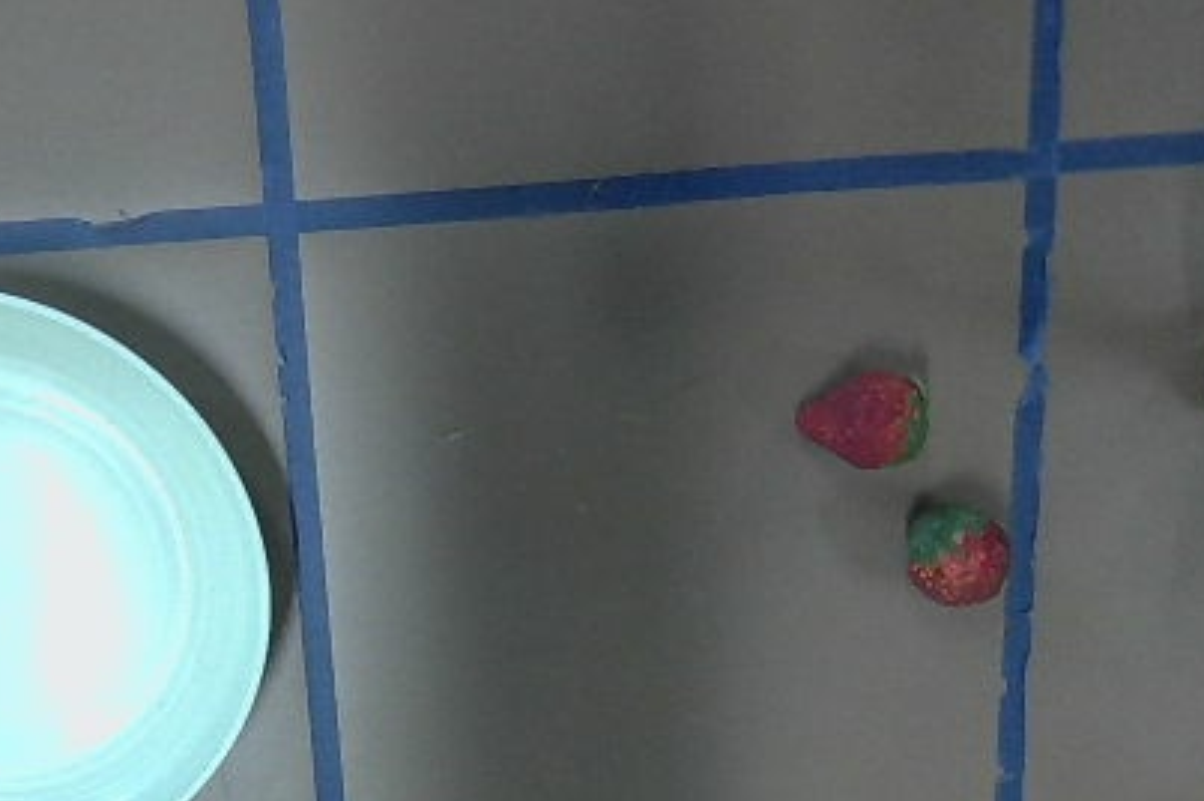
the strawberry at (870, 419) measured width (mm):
39
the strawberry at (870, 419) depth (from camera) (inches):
16.9
